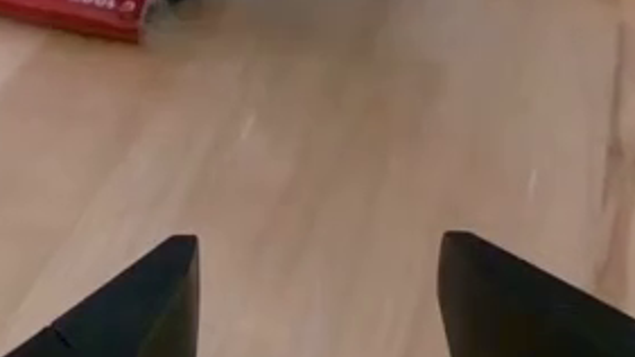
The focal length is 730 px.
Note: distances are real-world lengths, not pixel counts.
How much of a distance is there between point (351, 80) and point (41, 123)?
0.343 ft

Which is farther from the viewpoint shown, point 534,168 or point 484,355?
point 534,168

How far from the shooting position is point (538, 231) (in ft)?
0.76

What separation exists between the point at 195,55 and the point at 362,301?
104mm

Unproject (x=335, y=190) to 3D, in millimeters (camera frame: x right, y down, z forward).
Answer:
(5, 4, 225)

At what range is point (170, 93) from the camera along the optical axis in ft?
0.78

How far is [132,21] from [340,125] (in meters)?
0.08

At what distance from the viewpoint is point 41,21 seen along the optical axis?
242 millimetres

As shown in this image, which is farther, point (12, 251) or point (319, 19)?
point (319, 19)

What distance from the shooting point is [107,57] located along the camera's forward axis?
0.791 feet

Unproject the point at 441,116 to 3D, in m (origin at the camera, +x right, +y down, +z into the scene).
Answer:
(0.041, -0.021, 0.253)

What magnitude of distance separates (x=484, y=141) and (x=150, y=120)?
0.363ft

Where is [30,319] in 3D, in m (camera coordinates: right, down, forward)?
(-0.073, 0.036, 0.183)

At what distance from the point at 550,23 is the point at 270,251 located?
0.16 m

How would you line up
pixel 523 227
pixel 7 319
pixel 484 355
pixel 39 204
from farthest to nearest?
pixel 523 227 > pixel 39 204 > pixel 7 319 > pixel 484 355

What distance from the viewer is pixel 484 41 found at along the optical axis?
28.2cm

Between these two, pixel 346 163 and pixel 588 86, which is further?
pixel 588 86

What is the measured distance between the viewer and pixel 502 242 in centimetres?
22.6

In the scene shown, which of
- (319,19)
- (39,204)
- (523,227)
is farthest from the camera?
(319,19)

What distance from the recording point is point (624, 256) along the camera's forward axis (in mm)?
231

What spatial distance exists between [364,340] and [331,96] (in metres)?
0.09

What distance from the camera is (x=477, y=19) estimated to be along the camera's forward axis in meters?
0.29

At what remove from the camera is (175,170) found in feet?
0.72
